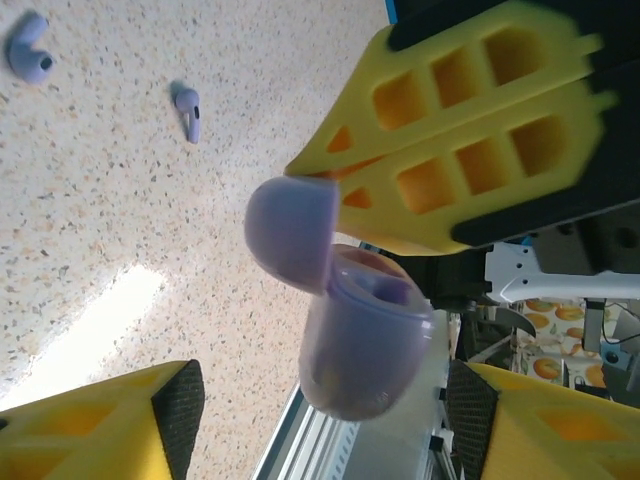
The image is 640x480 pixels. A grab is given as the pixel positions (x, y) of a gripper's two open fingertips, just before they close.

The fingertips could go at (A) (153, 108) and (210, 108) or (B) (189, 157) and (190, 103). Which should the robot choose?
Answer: A

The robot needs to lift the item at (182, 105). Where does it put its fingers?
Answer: [[165, 117], [204, 118]]

